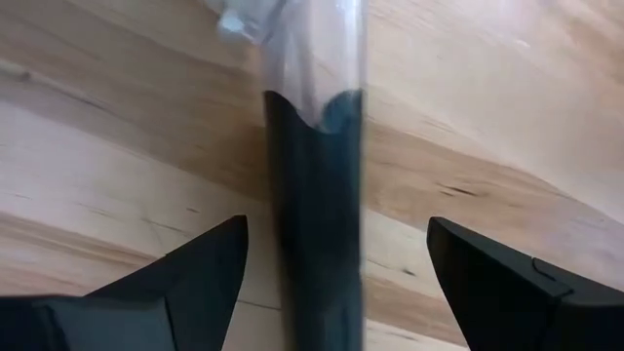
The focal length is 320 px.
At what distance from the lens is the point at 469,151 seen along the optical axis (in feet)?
0.451

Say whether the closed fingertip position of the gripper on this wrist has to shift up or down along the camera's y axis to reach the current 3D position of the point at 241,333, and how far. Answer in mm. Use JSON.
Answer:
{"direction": "down", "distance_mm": 42}

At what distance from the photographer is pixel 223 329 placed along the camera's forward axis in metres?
0.086

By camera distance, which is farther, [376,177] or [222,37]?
[376,177]

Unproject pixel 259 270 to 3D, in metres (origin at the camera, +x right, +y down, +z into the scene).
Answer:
(-0.021, 0.035, 0.121)

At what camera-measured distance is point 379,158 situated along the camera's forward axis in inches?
4.96

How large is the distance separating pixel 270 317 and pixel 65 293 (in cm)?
7.0

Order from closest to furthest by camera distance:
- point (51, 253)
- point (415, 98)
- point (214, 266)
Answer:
point (214, 266)
point (51, 253)
point (415, 98)

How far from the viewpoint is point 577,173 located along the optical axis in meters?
0.158

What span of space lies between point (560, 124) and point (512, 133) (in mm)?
29

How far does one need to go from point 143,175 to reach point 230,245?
0.134ft

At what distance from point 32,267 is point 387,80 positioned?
0.136 meters

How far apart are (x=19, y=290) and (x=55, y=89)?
0.211 ft

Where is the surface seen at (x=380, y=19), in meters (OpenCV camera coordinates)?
(0.025, -0.059, 0.116)

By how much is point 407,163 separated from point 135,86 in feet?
0.334

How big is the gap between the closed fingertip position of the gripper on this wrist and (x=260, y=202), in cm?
3.2

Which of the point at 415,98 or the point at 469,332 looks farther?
the point at 415,98

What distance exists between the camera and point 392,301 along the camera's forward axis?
0.140m

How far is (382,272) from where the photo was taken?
0.136 m

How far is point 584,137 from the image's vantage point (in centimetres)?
15.5

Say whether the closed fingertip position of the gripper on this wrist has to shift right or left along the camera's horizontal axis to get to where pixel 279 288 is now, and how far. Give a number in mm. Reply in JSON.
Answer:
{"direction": "left", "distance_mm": 24}

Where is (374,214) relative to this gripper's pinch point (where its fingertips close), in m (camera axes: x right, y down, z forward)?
(0.015, -0.004, 0.020)

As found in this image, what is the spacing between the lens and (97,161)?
0.325 ft

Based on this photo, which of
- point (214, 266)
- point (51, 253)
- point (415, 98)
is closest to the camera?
point (214, 266)

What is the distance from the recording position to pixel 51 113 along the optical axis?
3.68 inches

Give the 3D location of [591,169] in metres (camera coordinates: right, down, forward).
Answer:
(0.142, -0.005, 0.160)
